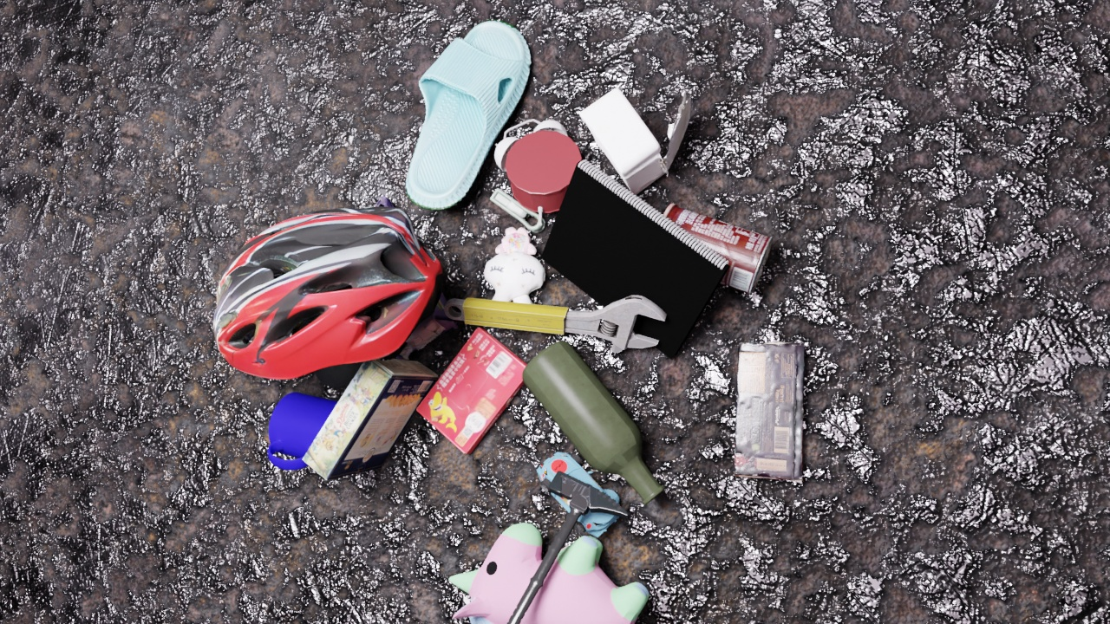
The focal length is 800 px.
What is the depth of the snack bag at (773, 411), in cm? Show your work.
Edge pixels: (770, 343), (768, 478)
Real size across the view ≈ 15.1 cm
Size in pixels = √((770 - 768)² + (478 - 343)²) = 135 px
Depth = focal length × real size / size in pixels = 800 × 15.1 / 135 = 89.5 cm
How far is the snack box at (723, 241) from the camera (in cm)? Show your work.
Edge pixels: (664, 214), (769, 250)
Real size across the view ≈ 12.7 cm
Size in pixels = √((769 - 664)² + (250 - 214)²) = 111 px
Depth = focal length × real size / size in pixels = 800 × 12.7 / 111 = 91.5 cm
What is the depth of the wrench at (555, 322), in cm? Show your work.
Edge pixels: (446, 315), (665, 313)
Real size across the view ≈ 26.0 cm
Size in pixels = √((665 - 446)² + (315 - 313)²) = 219 px
Depth = focal length × real size / size in pixels = 800 × 26.0 / 219 = 95.0 cm
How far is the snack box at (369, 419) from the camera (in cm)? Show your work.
Edge pixels: (405, 360), (328, 479)
Real size across the view ≈ 17.1 cm
Size in pixels = √((405 - 328)² + (479 - 360)²) = 142 px
Depth = focal length × real size / size in pixels = 800 × 17.1 / 142 = 96.3 cm
